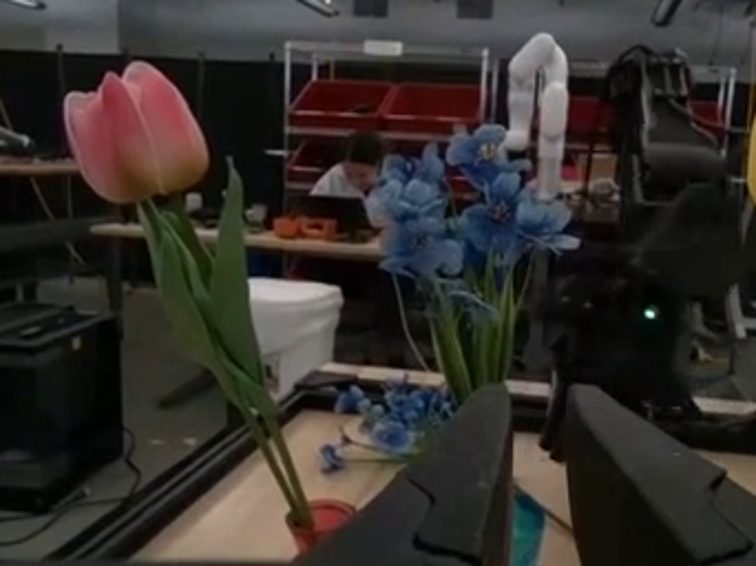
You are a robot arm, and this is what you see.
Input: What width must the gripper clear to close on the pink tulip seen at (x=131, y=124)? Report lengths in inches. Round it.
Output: 2 in
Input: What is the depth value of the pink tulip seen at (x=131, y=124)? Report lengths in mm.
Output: 257 mm
